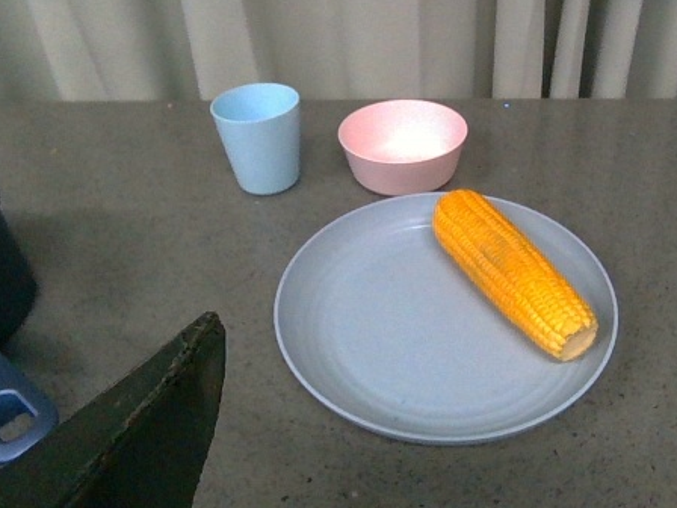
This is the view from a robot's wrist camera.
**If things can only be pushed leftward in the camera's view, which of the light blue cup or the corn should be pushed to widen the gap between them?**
the light blue cup

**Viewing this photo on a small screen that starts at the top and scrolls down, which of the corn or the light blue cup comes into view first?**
the light blue cup

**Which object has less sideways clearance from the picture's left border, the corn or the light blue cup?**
the light blue cup

